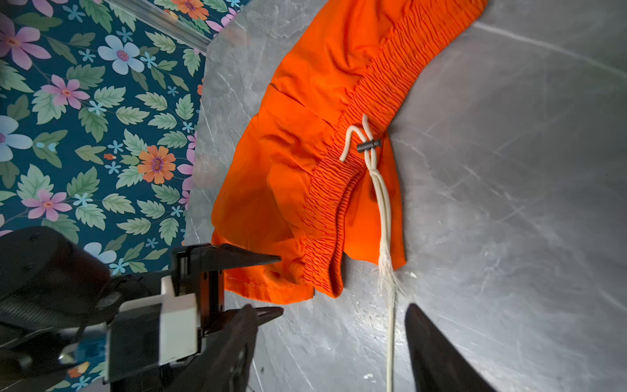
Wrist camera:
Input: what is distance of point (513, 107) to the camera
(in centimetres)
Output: ~17.0 cm
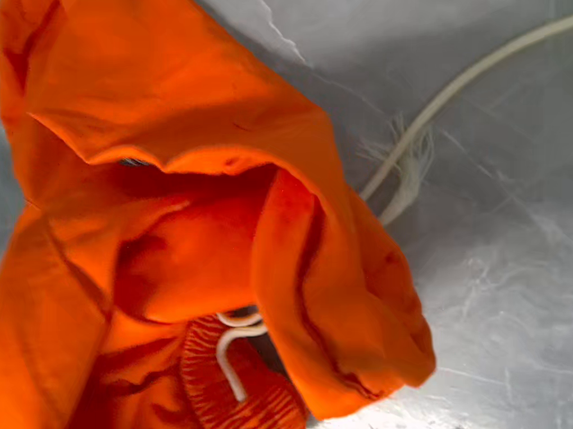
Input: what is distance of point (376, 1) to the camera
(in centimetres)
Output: ~22.1 cm
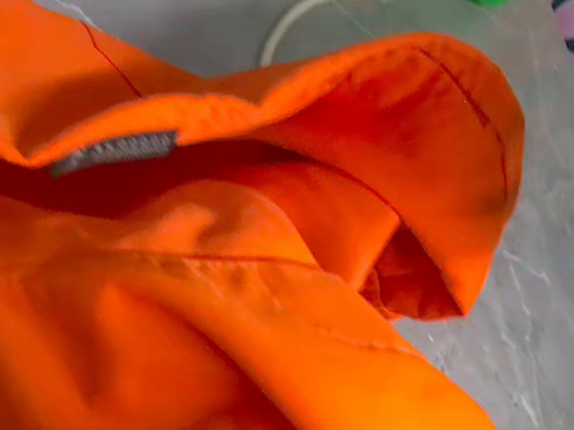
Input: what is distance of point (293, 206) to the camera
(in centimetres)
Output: ~20.2 cm
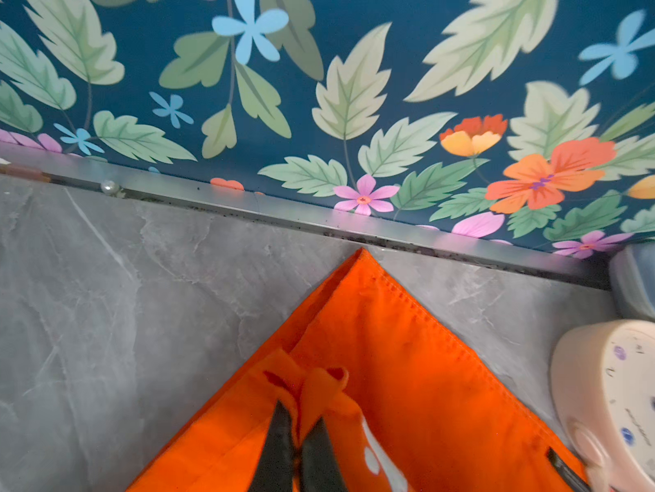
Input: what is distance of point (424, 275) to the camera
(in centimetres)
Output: ~26.1 cm
